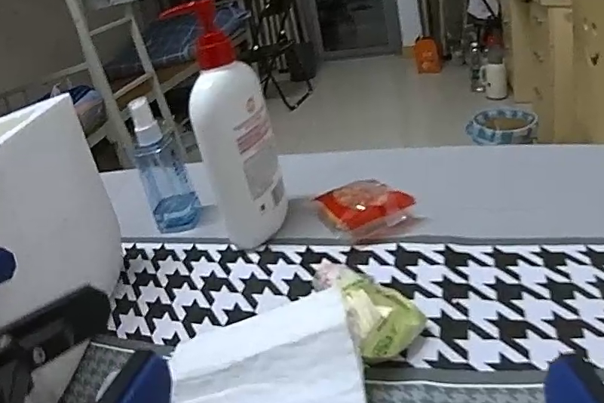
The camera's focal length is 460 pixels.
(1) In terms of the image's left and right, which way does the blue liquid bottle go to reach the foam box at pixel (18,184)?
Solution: left
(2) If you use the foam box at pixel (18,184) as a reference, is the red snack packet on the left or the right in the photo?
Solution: right
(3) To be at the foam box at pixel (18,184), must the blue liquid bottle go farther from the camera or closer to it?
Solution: closer
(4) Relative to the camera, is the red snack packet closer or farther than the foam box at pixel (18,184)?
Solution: farther
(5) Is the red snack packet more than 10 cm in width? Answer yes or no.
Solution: no
